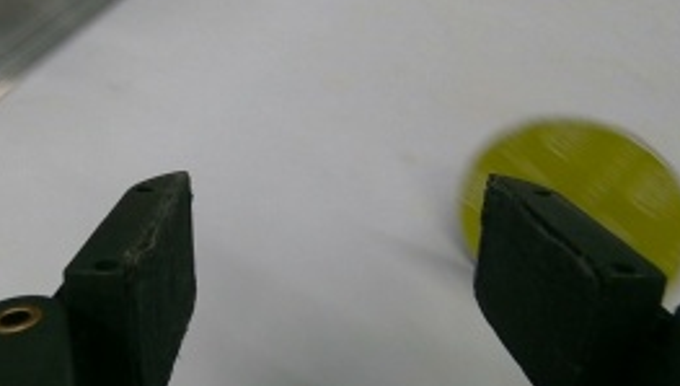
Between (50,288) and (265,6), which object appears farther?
(265,6)

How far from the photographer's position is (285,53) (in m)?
0.222

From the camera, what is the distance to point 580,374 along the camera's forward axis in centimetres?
7.5

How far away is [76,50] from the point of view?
0.704 feet

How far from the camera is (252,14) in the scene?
23.7 centimetres

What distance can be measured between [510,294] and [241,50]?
163 millimetres

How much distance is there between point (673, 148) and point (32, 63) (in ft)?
0.773

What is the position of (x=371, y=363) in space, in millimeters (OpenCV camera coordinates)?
(8, 44, 146)

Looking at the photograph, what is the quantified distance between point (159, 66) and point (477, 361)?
0.505ft

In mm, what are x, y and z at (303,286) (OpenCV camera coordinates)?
(-11, 26, 158)

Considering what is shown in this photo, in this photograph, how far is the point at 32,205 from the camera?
16.7 centimetres

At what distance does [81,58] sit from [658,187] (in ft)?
0.645

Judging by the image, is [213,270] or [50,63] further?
[50,63]

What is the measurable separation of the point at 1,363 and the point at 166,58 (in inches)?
6.88

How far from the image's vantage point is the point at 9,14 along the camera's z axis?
201mm

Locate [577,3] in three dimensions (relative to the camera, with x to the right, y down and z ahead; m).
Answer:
(0.104, -0.083, 0.257)

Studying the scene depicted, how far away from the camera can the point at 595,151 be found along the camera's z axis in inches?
5.24

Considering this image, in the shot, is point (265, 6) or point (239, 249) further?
point (265, 6)

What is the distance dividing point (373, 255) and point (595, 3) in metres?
0.171

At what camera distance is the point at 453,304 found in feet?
0.520

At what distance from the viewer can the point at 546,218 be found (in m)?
0.084

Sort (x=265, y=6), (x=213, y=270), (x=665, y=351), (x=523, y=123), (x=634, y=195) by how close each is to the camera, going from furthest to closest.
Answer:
1. (x=265, y=6)
2. (x=523, y=123)
3. (x=213, y=270)
4. (x=634, y=195)
5. (x=665, y=351)

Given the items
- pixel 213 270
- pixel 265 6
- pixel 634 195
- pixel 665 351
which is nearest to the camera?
pixel 665 351
